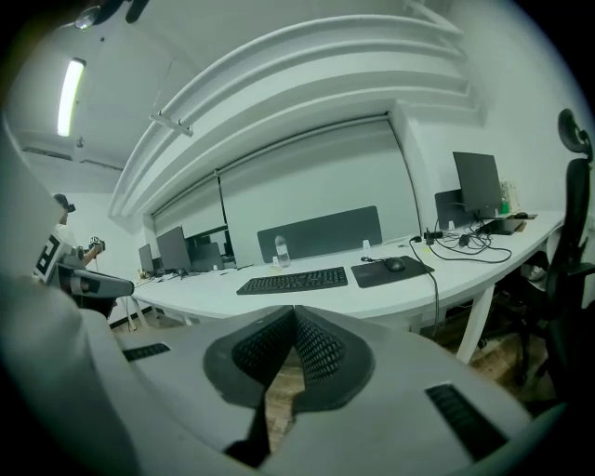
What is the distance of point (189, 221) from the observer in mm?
1537

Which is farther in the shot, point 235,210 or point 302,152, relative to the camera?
point 235,210

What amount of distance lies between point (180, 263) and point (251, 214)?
818 mm

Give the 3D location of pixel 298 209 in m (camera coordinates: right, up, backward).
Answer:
(0.005, 0.222, -1.166)

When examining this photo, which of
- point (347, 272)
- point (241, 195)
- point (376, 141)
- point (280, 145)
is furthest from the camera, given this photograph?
point (241, 195)

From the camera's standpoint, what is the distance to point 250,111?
891mm

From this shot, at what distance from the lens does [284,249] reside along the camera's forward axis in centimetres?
82.8

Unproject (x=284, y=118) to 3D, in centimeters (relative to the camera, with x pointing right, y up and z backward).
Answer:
(-11.2, 92.4, -91.3)

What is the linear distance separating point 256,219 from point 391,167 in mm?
1254

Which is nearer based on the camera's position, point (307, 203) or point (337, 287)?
point (337, 287)

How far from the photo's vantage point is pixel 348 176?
1038mm

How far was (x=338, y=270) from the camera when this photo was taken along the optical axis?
0.540 meters

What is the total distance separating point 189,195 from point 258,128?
4.110ft

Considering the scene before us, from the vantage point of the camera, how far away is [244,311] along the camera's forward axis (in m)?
0.391

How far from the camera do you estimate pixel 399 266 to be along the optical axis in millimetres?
419

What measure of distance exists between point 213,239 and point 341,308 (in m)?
1.549

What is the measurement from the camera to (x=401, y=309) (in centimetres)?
26.5

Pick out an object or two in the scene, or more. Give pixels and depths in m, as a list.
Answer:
- keyboard (292,278): 0.564 m
